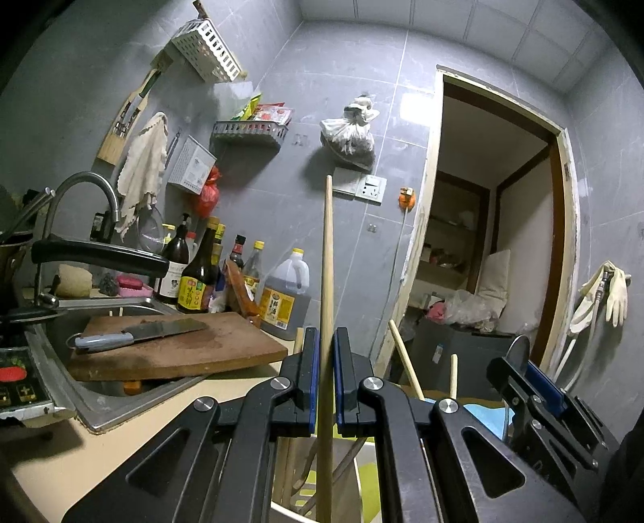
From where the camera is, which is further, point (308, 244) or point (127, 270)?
point (308, 244)

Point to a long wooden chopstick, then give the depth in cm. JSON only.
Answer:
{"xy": [327, 281], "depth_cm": 14.3}

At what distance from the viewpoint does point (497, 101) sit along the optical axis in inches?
28.66

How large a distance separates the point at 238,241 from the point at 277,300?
0.23 m

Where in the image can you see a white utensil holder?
(290,512)

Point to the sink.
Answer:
(60, 362)

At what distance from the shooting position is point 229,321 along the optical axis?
0.52 m

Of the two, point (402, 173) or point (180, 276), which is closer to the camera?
point (180, 276)

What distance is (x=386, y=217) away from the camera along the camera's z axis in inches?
28.88

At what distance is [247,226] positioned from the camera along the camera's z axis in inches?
31.22

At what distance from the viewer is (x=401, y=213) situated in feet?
2.39

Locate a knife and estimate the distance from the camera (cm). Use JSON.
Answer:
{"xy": [136, 331], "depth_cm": 33.4}

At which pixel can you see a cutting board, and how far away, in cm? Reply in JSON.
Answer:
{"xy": [193, 350], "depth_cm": 34.4}

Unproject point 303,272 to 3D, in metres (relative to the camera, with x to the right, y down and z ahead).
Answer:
(-0.055, 0.003, 0.687)

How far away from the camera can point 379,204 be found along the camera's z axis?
0.74 m

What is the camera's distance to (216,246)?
2.219ft

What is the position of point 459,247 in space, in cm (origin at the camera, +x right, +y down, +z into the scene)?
(118.2, -20.8, 191.2)

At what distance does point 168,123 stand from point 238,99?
37.8 cm

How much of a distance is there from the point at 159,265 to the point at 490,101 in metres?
1.36

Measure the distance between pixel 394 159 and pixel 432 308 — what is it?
126.5 centimetres

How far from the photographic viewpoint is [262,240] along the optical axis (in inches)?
30.74

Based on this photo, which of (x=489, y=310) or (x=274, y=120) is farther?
(x=489, y=310)
